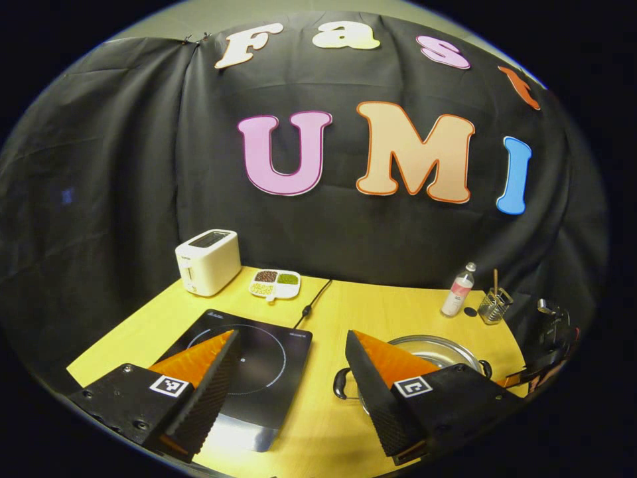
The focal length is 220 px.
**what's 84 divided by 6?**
it's 14

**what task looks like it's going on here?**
it looks like a cooking task is being set up, though nothing has been picked up yet.

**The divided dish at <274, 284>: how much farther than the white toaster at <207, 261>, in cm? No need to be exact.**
12 centimeters

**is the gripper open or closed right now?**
it's open

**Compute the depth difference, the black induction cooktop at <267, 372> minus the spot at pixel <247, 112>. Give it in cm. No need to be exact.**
-23 centimeters

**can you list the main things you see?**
toaster, divided dish, cooktop, metal pan, bottle, wire holder, big letters

